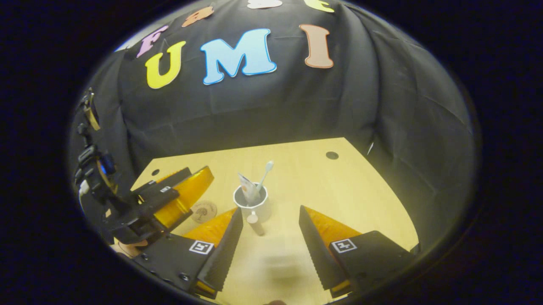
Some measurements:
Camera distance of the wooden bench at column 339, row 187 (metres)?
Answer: 0.388 metres
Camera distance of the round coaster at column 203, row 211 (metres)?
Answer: 0.333 metres
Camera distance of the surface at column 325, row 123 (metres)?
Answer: 0.647 metres
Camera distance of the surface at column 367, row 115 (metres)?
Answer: 0.607 metres
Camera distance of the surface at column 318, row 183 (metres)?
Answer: 0.416 metres
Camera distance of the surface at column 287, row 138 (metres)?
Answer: 0.676 metres
